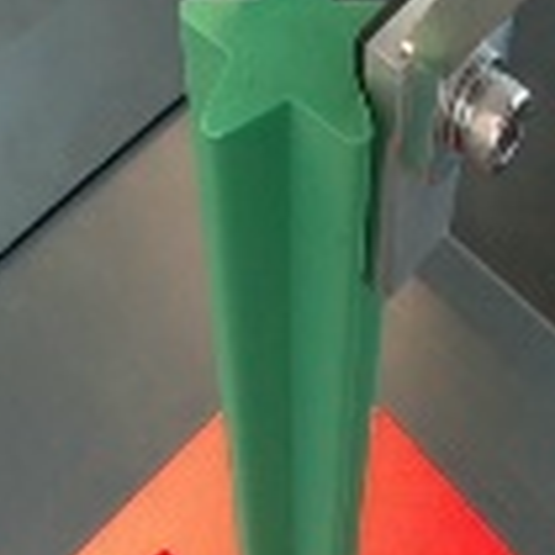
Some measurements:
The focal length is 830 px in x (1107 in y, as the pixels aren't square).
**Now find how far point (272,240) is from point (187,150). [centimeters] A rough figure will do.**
about 43 cm

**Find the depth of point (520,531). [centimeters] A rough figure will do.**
about 41 cm

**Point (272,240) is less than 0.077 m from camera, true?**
no

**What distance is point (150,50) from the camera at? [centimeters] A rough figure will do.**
about 58 cm

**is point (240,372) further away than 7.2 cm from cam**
yes

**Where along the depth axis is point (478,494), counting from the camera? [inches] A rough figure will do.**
about 17 in

